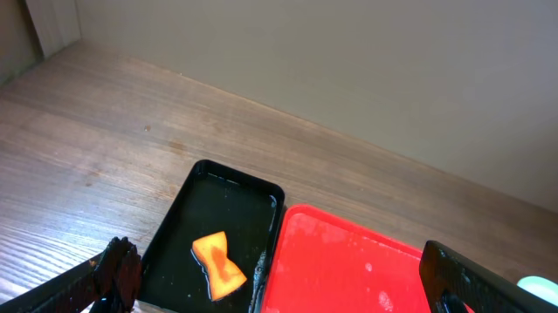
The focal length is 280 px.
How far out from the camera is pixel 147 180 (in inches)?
20.91

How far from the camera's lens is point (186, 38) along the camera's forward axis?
70.0 centimetres

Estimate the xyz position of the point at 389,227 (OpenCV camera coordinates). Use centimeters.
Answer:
(24.8, 16.0, 63.7)

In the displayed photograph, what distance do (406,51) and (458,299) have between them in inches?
26.20

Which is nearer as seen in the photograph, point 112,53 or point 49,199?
point 49,199

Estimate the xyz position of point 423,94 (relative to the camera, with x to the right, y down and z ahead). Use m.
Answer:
(0.360, -0.154, 0.699)

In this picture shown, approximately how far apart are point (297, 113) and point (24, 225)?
2.023ft

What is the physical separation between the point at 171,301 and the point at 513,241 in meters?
0.839

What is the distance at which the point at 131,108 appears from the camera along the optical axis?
63.5 cm

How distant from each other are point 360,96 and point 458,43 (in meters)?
0.236

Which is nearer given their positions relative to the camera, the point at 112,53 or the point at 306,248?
the point at 306,248

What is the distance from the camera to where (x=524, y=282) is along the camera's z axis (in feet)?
2.043

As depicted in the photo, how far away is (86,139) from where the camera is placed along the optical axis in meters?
0.549

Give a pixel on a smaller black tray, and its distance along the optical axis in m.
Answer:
(175, 234), 0.477 m

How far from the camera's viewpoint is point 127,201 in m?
0.492

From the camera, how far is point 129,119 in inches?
24.16

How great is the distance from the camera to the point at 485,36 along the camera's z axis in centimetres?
58.7

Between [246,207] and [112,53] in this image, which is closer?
[246,207]

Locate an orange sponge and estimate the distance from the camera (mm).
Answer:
(218, 266), 434 mm
